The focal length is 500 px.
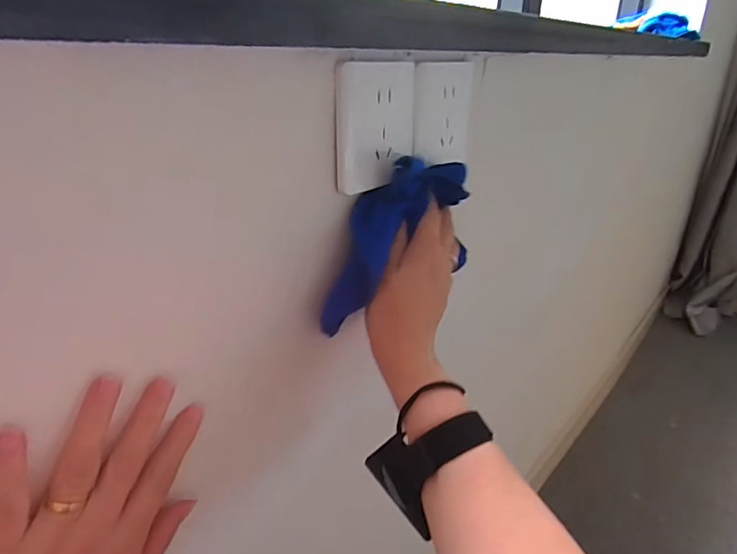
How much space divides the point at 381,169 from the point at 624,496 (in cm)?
100.0

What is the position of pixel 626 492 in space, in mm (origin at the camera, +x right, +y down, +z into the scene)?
(539, 451, 1036)

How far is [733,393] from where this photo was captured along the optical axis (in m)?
1.468

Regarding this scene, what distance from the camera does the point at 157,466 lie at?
0.915 feet

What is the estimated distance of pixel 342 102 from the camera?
326 mm

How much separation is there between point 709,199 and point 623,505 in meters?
1.139

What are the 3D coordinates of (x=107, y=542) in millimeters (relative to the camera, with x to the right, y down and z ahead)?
(-132, 134, 250)

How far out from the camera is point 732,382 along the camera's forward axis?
1482 mm

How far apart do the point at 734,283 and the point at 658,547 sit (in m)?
1.049

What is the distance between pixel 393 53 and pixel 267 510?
709 mm

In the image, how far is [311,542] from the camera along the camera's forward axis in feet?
2.598

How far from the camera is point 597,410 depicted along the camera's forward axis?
4.172ft

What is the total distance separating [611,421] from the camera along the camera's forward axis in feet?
4.016

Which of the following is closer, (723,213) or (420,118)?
(420,118)

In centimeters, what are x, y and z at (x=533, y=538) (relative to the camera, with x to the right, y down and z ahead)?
(9.2, 14.5, 27.4)

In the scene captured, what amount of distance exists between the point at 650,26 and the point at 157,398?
111.8cm

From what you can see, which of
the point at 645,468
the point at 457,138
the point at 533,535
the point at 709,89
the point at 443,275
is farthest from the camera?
the point at 709,89

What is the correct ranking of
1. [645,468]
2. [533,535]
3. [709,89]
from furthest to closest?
[709,89], [645,468], [533,535]

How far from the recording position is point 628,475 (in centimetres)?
106.9

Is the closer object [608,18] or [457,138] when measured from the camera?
[457,138]

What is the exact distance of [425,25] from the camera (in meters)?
0.343

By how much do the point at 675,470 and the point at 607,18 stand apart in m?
1.030

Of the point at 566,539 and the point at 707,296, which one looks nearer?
the point at 566,539
